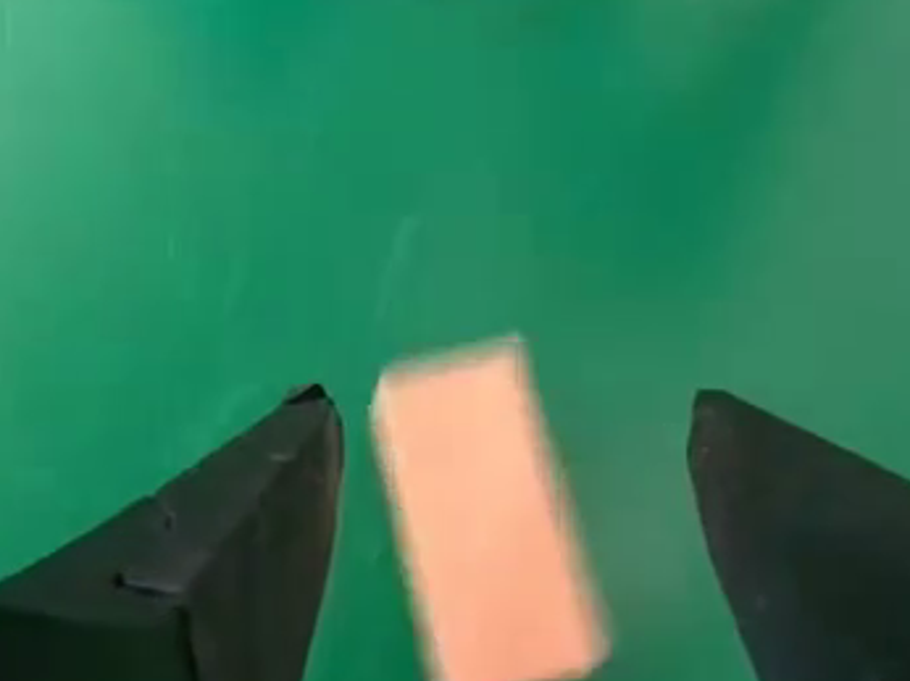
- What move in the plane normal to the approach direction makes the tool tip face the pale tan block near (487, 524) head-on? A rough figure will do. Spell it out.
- left: zero inches and down: two inches
